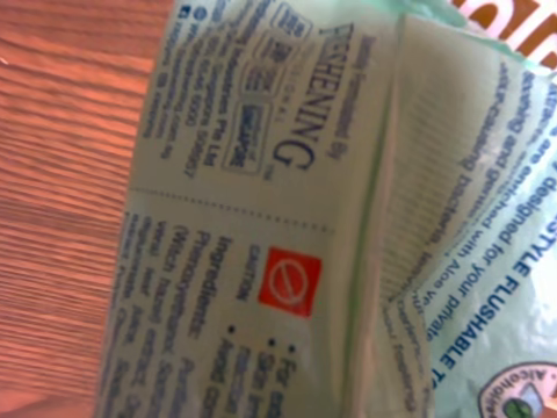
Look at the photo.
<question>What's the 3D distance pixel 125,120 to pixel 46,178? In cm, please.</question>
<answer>4.5cm</answer>
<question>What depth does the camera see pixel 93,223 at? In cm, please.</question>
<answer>17.8cm</answer>
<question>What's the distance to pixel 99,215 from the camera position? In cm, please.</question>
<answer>17.7cm</answer>
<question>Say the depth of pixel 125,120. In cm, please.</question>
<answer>17.2cm</answer>
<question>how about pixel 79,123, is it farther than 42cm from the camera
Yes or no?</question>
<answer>no</answer>
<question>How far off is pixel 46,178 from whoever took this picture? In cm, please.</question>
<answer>17.7cm</answer>
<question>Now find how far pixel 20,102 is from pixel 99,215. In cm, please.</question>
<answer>5.9cm</answer>
